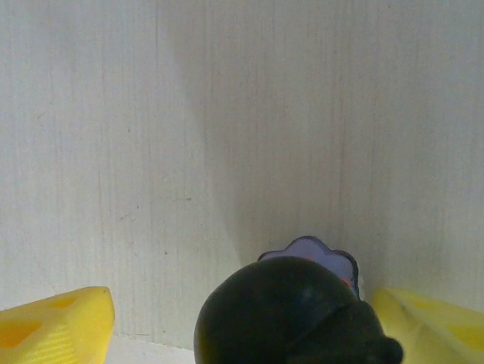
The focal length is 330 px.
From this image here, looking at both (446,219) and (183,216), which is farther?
(183,216)

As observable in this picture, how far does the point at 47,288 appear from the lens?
12.8 centimetres

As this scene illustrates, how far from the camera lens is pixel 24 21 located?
120mm

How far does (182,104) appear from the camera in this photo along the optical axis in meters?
0.104

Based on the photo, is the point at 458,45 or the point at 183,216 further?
the point at 183,216

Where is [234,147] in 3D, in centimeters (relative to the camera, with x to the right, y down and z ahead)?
(-0.2, -1.1, 10.1)

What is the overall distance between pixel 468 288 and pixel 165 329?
0.306ft

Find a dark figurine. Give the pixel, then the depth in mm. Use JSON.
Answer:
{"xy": [285, 320], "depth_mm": 62}

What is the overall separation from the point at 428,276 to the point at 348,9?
0.074m

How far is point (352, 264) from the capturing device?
0.091m

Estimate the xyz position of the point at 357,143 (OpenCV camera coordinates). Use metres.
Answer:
(0.032, -0.010, 0.090)

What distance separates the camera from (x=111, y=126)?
11.3 cm

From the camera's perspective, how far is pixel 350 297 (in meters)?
0.068

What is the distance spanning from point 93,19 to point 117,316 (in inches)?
4.16

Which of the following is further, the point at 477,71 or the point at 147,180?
the point at 147,180

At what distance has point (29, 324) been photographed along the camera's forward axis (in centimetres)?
7.0

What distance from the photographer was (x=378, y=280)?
0.091m

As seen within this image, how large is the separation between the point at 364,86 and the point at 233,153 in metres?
0.041
